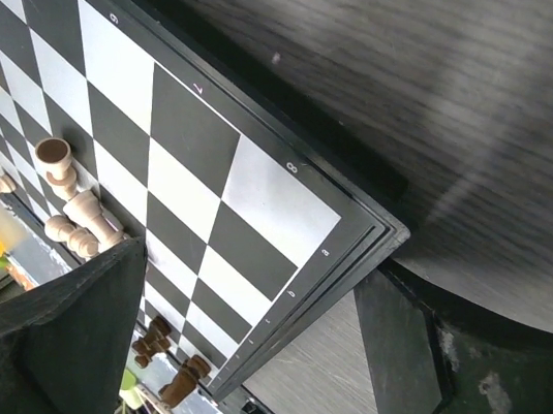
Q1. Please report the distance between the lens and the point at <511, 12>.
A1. 3.3in

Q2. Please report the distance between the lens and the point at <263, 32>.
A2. 4.9in

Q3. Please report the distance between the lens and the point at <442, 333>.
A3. 3.1in

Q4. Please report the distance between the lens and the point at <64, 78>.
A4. 7.1in

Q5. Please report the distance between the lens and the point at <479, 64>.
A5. 3.7in

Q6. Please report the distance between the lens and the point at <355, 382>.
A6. 8.7in

